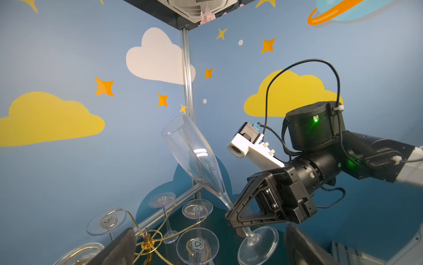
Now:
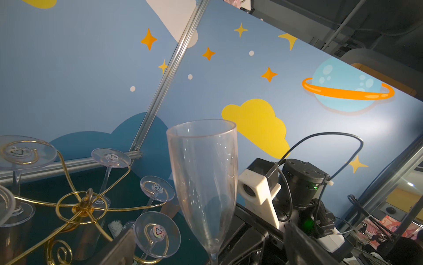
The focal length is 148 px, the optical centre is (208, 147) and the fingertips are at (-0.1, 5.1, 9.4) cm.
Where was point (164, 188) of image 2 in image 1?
[203, 205]
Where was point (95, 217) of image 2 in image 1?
[154, 247]
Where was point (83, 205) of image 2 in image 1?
[145, 241]
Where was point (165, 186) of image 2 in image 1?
[203, 204]
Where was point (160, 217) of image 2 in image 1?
[197, 232]
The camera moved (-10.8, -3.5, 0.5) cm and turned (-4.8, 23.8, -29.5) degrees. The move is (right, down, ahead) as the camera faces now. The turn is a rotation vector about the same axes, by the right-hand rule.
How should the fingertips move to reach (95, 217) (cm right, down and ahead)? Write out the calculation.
Match in image 1: (154, 247)
Lens distortion: small, but non-square pixels can throw off triangulation
Estimated depth ≈ 22.8 cm
Right of the camera ≈ -17.4 cm
Down from the camera ≈ 9.9 cm
From the fingertips = (right, down, depth) - fingertips = (-17.4, 9.9, 22.8) - (-0.1, 5.1, 9.4) = (-17.3, 4.8, 13.4) cm
Between the fingers? no
